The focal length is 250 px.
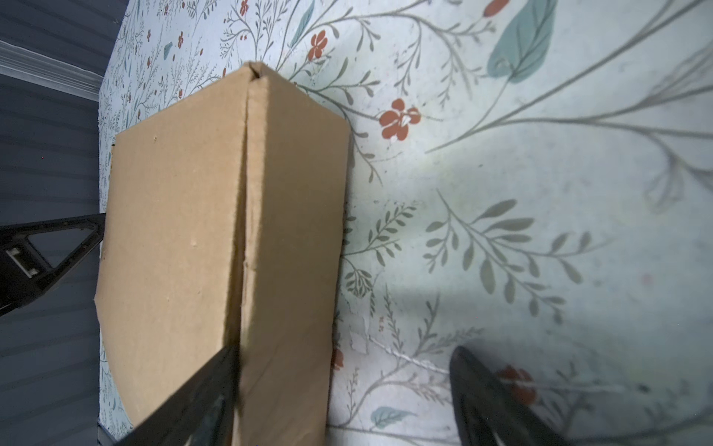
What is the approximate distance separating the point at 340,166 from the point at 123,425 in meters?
0.549

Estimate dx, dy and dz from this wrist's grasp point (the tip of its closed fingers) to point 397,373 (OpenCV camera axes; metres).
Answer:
(0.025, 0.014, 0.016)

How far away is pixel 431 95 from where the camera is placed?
0.344ft

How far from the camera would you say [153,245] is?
0.491 feet

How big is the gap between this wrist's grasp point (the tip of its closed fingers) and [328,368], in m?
0.042

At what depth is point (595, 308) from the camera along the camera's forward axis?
0.238 ft

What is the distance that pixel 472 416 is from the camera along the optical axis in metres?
0.083

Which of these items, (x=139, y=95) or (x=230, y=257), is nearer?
(x=230, y=257)

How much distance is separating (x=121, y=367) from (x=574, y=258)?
0.281 m

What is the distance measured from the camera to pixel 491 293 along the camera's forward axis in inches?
3.50

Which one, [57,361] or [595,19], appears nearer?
[595,19]

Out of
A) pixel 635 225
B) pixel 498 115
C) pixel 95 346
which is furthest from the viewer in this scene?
pixel 95 346

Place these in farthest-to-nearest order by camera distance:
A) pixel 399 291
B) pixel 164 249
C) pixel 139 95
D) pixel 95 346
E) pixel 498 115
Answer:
pixel 95 346 → pixel 139 95 → pixel 164 249 → pixel 399 291 → pixel 498 115

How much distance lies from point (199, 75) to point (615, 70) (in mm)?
305

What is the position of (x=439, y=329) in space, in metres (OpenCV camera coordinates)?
(0.039, 0.042, 0.100)

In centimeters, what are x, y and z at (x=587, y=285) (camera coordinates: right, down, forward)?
(7.2, 1.9, 7.4)

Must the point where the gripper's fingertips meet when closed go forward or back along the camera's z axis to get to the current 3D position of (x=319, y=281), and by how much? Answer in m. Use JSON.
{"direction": "forward", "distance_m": 0.023}

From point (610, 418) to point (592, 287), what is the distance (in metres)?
0.034

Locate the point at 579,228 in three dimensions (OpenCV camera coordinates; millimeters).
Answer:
(71, 3, 75)

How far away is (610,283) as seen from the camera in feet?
0.233

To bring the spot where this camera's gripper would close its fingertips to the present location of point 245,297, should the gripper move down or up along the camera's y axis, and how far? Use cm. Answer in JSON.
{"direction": "up", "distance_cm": 2.3}

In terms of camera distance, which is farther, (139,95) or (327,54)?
(139,95)

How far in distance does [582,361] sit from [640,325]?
0.68 inches

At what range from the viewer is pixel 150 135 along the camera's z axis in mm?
169

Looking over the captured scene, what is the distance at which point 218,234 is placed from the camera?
9.6cm

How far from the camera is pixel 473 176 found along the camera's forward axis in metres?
0.094

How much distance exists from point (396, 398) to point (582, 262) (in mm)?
87
